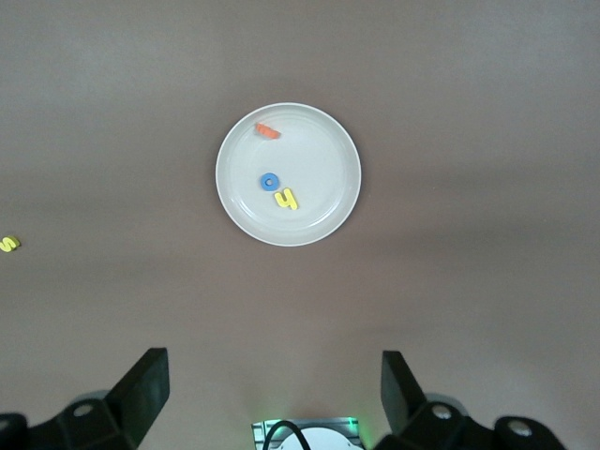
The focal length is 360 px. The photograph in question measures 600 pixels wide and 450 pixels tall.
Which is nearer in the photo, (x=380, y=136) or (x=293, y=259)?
(x=380, y=136)

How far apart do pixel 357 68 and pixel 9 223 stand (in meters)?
0.56

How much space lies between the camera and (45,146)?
0.51m

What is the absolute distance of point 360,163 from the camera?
51.0cm

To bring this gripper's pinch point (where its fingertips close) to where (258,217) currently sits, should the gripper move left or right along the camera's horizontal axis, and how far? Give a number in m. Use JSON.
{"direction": "left", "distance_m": 0.053}

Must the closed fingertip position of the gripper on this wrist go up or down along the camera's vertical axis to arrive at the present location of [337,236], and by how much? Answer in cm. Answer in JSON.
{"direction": "up", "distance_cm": 4.4}

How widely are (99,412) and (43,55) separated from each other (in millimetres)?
533

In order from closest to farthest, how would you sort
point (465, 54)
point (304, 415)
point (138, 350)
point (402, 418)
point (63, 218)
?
point (402, 418) → point (465, 54) → point (63, 218) → point (138, 350) → point (304, 415)

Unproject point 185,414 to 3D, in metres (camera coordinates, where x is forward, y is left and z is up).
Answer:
(0.657, 0.214, -0.344)

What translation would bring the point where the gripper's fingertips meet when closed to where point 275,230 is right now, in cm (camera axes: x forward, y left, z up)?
(36.8, 2.9, 5.4)

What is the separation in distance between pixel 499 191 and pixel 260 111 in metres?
0.36

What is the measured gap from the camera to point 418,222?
0.54m

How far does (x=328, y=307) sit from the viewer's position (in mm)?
583

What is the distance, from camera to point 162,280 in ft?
1.87

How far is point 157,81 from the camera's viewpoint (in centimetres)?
47.7

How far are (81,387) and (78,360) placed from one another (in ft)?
0.19

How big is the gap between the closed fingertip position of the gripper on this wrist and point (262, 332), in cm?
45.4

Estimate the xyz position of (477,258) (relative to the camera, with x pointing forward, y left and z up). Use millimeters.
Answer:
(553, -269, -49)

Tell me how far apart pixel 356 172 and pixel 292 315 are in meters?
0.25

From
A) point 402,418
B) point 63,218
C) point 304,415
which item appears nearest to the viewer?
point 402,418

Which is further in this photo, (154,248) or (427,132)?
(154,248)

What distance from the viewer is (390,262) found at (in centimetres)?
55.7

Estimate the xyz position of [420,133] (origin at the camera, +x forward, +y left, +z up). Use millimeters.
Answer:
(497, -162, 128)

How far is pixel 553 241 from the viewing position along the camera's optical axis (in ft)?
1.78

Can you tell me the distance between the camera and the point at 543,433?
9.3 centimetres

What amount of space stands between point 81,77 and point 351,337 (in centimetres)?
54.7
